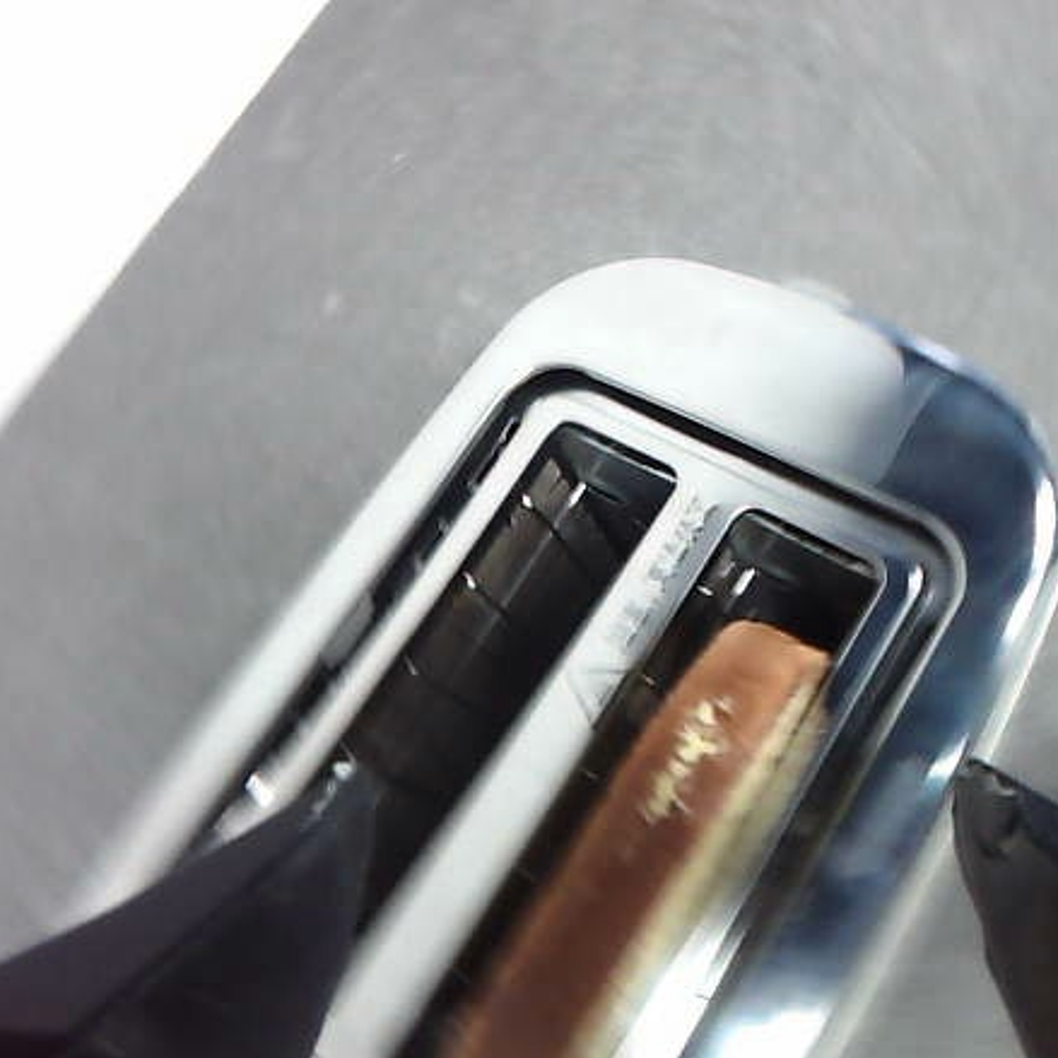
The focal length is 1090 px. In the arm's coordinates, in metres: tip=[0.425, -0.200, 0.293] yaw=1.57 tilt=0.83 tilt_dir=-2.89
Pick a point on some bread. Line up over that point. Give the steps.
Bread: pixel (659, 866)
Going straight down, the gripper lands at: (788, 910)
Offset right in the image ≈ -0.014 m
Offset up in the image ≈ 0.001 m
Image right, in the arm's axes = (cos(yaw), sin(yaw)) = (cos(1.57), sin(1.57)) = (0.001, 1.000)
Image up, in the arm's axes = (-sin(yaw), cos(yaw)) = (-1.000, 0.001)
Move = offset right × image right + offset up × image up = -0.014 × (0.001, 1.000) + 0.001 × (-1.000, 0.001) = (-0.001, -0.014) m
Target = tip + move = (0.425, -0.200) + (-0.001, -0.014) = (0.424, -0.214) m
Length of the move = √((-0.001)² + (-0.014)²) = 0.014 m
Already lined up (within 0.02 m)? 0.014 < 0.02, so yes
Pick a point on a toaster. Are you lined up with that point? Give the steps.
Toaster: pixel (721, 362)
Going straight down, the gripper lands at: (788, 910)
Offset right in the image ≈ -0.010 m
Offset up in the image ≈ 0.130 m
Image right, in the arm's axes = (cos(yaw), sin(yaw)) = (cos(1.57), sin(1.57)) = (0.001, 1.000)
Image up, in the arm's axes = (-sin(yaw), cos(yaw)) = (-1.000, 0.001)
Move = offset right × image right + offset up × image up = -0.010 × (0.001, 1.000) + 0.130 × (-1.000, 0.001) = (-0.130, -0.010) m
Target = tip + move = (0.425, -0.200) + (-0.130, -0.010) = (0.295, -0.210) m
Length of the move = √((-0.130)² + (-0.010)²) = 0.130 m
Lined up (within 0.02 m)? 0.130 ≥ 0.02, so no
